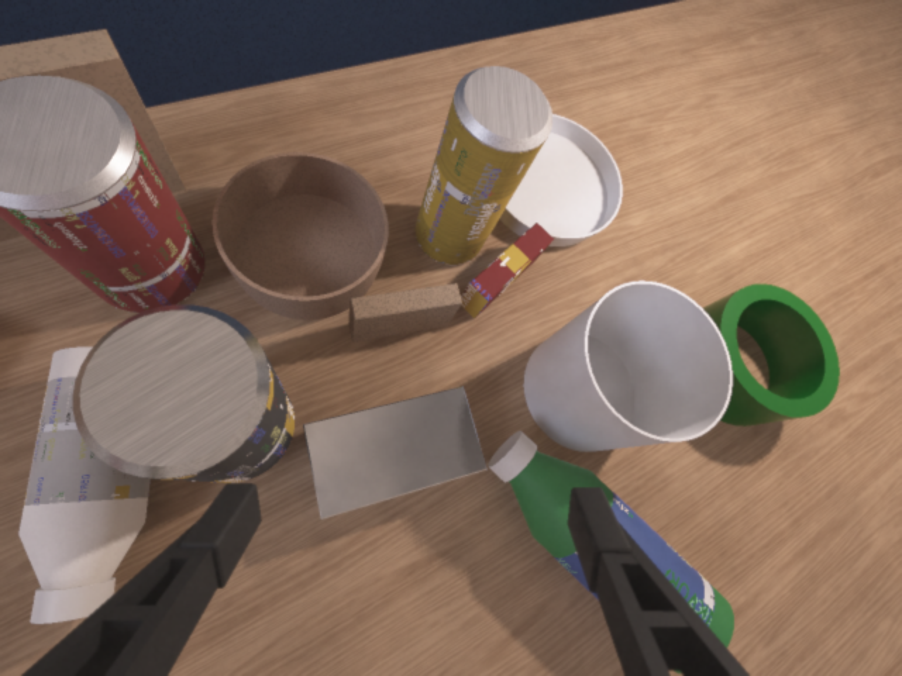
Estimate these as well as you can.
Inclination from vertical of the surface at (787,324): 0°
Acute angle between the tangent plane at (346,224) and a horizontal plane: 0°
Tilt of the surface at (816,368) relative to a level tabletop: 90°
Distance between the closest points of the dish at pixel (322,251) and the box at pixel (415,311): 0.6 centimetres
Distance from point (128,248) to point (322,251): 12.1 centimetres
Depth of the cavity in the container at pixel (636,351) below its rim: 9.0 centimetres
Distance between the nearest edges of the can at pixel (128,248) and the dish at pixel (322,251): 1.3 centimetres
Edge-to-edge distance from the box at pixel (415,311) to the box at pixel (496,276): 1.3 centimetres
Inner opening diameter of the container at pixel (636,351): 8.9 centimetres
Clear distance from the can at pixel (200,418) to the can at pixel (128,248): 5.3 centimetres
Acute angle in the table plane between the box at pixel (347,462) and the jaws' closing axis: 16°
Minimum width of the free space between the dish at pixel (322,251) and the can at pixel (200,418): 3.9 centimetres
